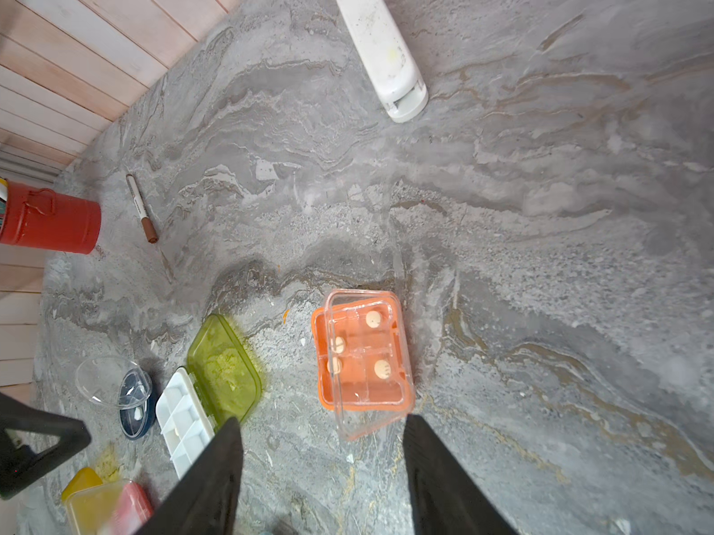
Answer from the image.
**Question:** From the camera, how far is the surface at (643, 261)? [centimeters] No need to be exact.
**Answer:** 16

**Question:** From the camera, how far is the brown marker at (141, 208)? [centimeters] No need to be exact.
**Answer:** 39

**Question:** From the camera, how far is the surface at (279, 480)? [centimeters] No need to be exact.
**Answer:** 25

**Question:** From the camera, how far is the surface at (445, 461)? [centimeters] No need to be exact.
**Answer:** 8

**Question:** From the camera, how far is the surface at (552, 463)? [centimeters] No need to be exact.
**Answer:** 17

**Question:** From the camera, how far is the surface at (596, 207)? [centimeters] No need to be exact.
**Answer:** 17

